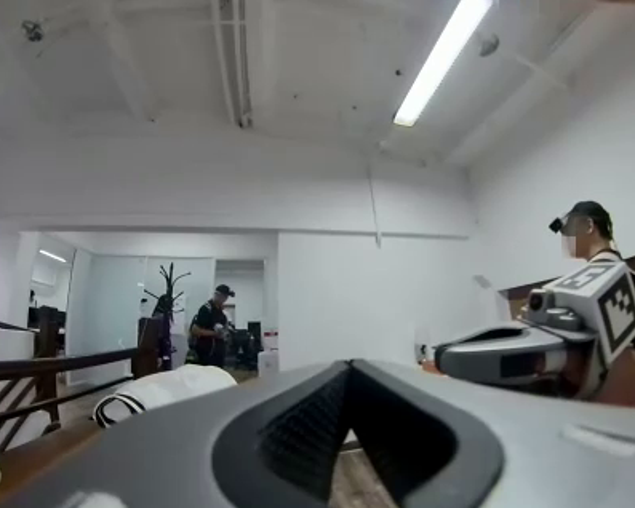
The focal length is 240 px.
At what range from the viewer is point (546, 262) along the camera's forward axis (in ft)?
5.964

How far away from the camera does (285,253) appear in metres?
2.381

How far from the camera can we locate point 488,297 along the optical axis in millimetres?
2524

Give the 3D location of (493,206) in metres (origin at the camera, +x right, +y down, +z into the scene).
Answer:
(2.184, -0.583, 2.519)

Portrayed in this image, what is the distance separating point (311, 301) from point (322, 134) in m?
1.895

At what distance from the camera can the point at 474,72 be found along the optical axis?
5.531ft

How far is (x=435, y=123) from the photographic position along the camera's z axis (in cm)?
240.9

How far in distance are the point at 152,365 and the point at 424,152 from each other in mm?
3900

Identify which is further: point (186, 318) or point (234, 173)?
point (186, 318)

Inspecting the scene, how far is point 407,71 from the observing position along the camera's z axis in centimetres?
187.5

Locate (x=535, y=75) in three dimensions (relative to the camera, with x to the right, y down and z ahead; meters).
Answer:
(2.039, -1.712, 1.417)

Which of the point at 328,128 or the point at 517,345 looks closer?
the point at 517,345

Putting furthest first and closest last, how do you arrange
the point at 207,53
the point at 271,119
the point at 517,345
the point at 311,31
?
the point at 271,119
the point at 207,53
the point at 311,31
the point at 517,345

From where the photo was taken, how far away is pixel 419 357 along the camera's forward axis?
225.7cm

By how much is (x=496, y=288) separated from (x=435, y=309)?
86.6 cm

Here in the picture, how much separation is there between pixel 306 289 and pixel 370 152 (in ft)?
6.004

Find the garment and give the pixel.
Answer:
(165, 387)

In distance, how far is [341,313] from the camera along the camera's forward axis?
7.635 feet
